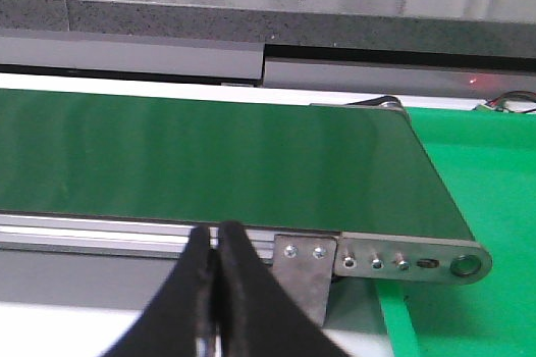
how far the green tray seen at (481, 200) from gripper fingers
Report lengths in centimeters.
37
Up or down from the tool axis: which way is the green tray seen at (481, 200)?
down
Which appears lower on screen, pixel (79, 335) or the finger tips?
pixel (79, 335)
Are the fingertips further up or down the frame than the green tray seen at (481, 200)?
down
